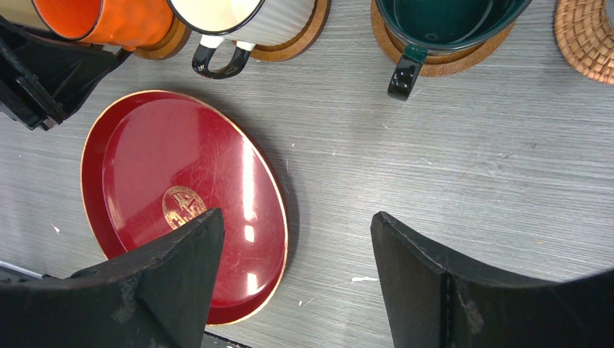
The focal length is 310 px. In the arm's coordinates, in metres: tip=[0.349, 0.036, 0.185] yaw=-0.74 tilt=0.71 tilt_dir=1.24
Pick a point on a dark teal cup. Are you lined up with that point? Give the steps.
Dark teal cup: at (440, 27)
Going straight down, the gripper lands at: (356, 157)
Offset right in the picture ≈ 0.067 m
Offset up in the picture ≈ 0.112 m
Picture right, in the arm's axes = (cos(yaw), sin(yaw)) = (cos(-0.74), sin(-0.74)) = (0.738, -0.674)
Picture up, in the arm's axes = (-sin(yaw), cos(yaw)) = (0.674, 0.738)
Move = offset right × picture right + offset up × picture up = 0.067 × (0.738, -0.674) + 0.112 × (0.674, 0.738) = (0.125, 0.037) m
New position = tip + move = (0.349, 0.036) + (0.125, 0.037) = (0.474, 0.073) m
Length of the move = √(0.125² + 0.037²) = 0.130 m
Lined up (within 0.02 m)? 0.130 ≥ 0.02, so no
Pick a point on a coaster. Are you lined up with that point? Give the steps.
Coaster: at (583, 29)
Going straight down, the gripper lands at: (356, 157)
Offset right in the picture ≈ 0.163 m
Offset up in the picture ≈ 0.104 m
Picture right, in the arm's axes = (cos(yaw), sin(yaw)) = (cos(-0.74), sin(-0.74)) = (0.738, -0.674)
Picture up, in the arm's axes = (-sin(yaw), cos(yaw)) = (0.674, 0.738)
Move = offset right × picture right + offset up × picture up = 0.163 × (0.738, -0.674) + 0.104 × (0.674, 0.738) = (0.190, -0.033) m
New position = tip + move = (0.349, 0.036) + (0.190, -0.033) = (0.539, 0.003) m
Length of the move = √(0.190² + (-0.033)²) = 0.193 m
Lined up (within 0.02 m)? 0.193 ≥ 0.02, so no
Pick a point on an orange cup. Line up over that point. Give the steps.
Orange cup: at (129, 23)
Going straight down, the gripper lands at: (356, 157)
Offset right in the picture ≈ -0.192 m
Offset up in the picture ≈ 0.121 m
Picture right, in the arm's axes = (cos(yaw), sin(yaw)) = (cos(-0.74), sin(-0.74)) = (0.738, -0.674)
Picture up, in the arm's axes = (-sin(yaw), cos(yaw)) = (0.674, 0.738)
Move = offset right × picture right + offset up × picture up = -0.192 × (0.738, -0.674) + 0.121 × (0.674, 0.738) = (-0.060, 0.219) m
New position = tip + move = (0.349, 0.036) + (-0.060, 0.219) = (0.289, 0.255) m
Length of the move = √((-0.060)² + 0.219²) = 0.227 m
Already lined up (within 0.02 m)? 0.227 ≥ 0.02, so no
